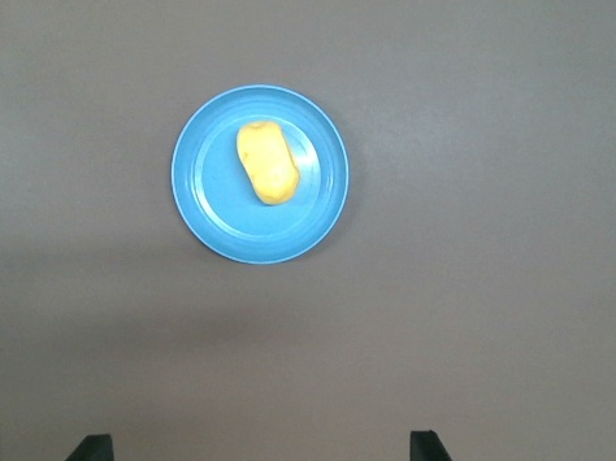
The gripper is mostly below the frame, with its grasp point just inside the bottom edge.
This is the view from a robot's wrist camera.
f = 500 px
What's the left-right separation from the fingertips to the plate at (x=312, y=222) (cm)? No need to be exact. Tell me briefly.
3 cm to the right, more or less.
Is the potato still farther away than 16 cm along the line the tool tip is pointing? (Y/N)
Y.
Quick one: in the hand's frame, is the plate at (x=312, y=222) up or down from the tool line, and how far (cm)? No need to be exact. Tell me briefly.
Shift 5 cm up.
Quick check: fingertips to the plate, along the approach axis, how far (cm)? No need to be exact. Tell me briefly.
Approximately 42 cm.
